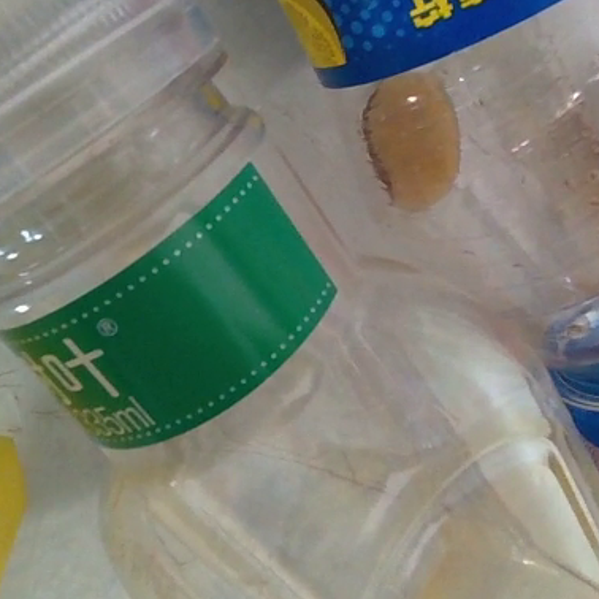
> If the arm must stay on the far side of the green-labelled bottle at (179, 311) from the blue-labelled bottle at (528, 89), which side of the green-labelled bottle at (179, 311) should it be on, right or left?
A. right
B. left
B.
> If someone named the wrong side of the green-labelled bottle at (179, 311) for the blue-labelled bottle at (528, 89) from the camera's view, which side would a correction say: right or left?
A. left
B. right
B.
